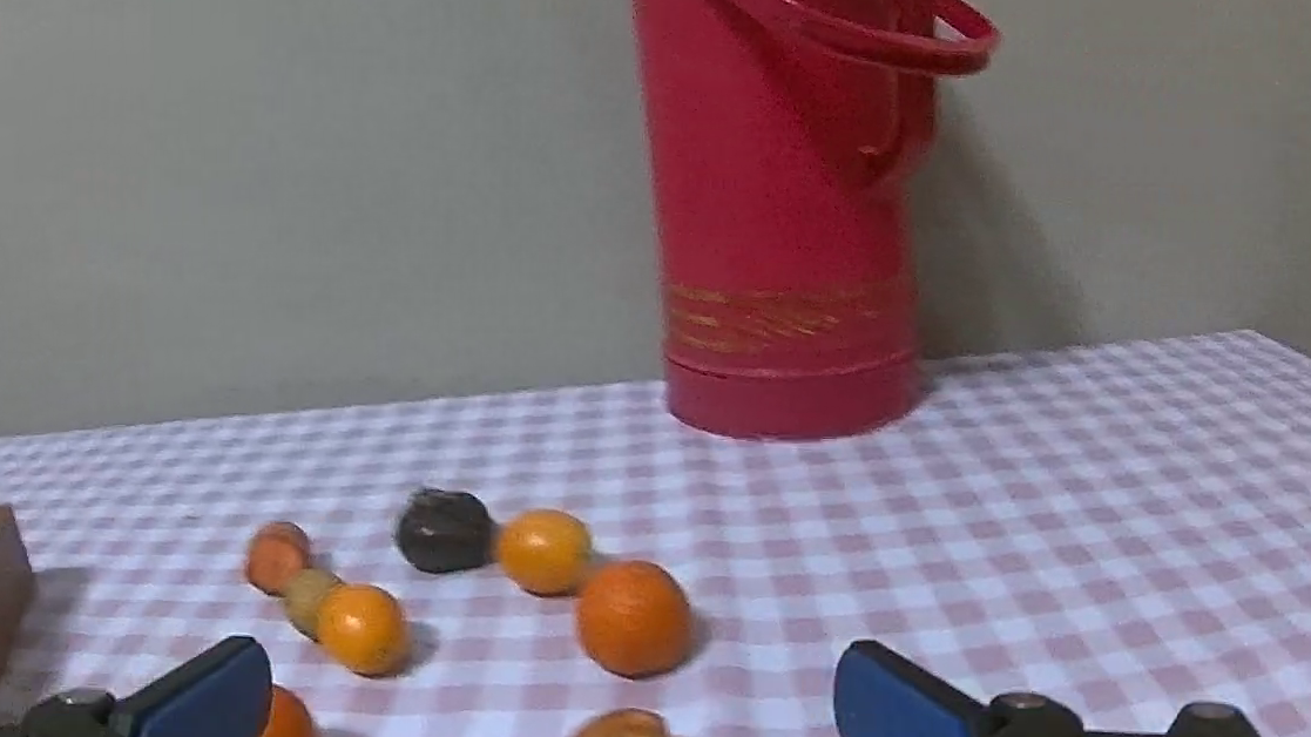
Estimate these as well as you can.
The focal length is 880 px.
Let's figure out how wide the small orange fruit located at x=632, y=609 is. 0.037 m
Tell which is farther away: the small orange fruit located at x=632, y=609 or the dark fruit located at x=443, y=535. the dark fruit
